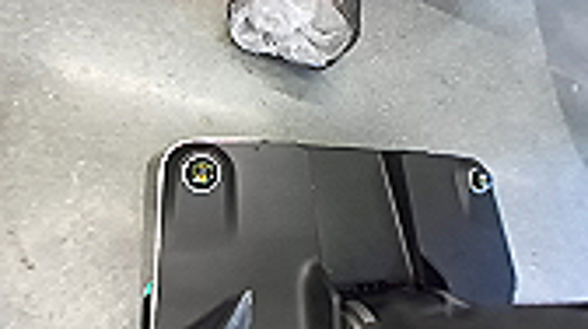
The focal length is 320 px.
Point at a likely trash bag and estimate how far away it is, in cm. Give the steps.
Position in the image: (288, 33)
Edge pixels: (232, 35), (355, 35)
Span in the image = 355 - 232 = 123 px
Physical span ~ 28.8 cm
Distance = focal length * physical span / span in the image = 320 * 28.8 / 123 = 74.9 cm
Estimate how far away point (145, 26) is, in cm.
75.1
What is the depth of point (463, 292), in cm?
56.6
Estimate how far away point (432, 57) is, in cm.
109.9
